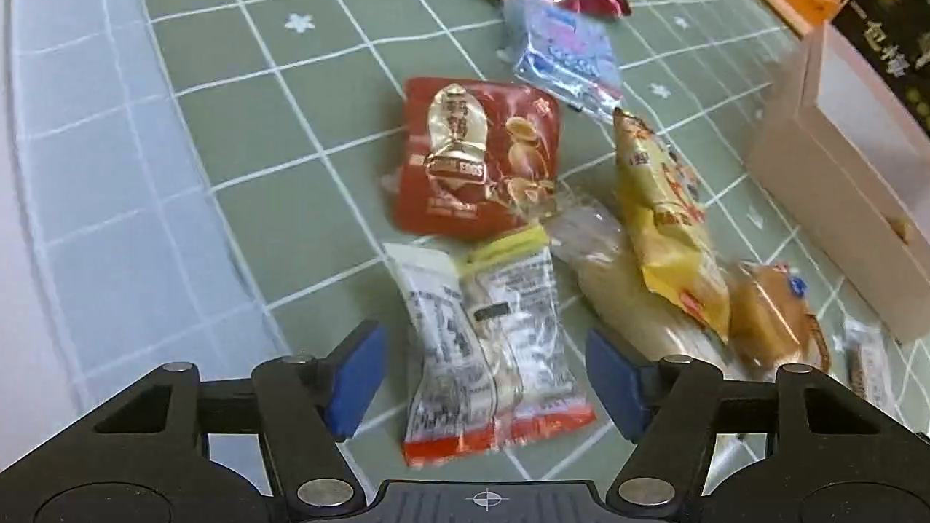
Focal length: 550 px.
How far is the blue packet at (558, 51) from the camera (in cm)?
30.8
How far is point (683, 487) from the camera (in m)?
0.060
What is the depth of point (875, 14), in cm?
51.1
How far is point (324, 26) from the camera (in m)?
0.249
